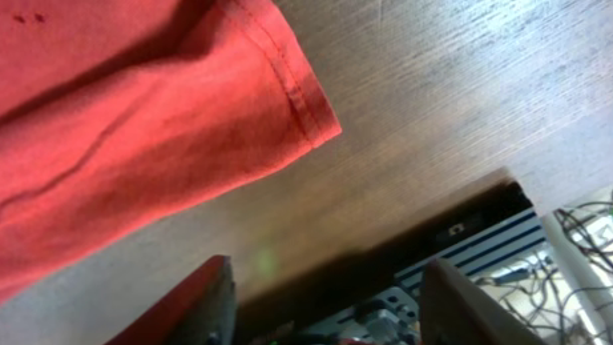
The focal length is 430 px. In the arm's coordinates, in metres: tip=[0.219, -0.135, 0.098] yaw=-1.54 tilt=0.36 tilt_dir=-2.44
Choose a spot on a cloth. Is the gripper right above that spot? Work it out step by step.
Cloth: pixel (112, 89)
Going straight down, the gripper lands at: (272, 58)
Offset right in the picture ≈ -0.059 m
Offset up in the picture ≈ -0.005 m
Picture right, in the arm's axes = (cos(yaw), sin(yaw)) = (cos(-1.54), sin(-1.54)) = (0.031, -1.000)
Picture up, in the arm's axes = (-sin(yaw), cos(yaw)) = (1.000, 0.031)
Move = offset right × picture right + offset up × picture up = -0.059 × (0.031, -1.000) + (-0.005) × (1.000, 0.031) = (-0.007, 0.059) m
Target = tip + move = (0.219, -0.135) + (-0.007, 0.059) = (0.212, -0.076) m
Length of the move = √((-0.007)² + 0.059²) = 0.059 m
Lined up (within 0.02 m)? 0.059 ≥ 0.02, so no
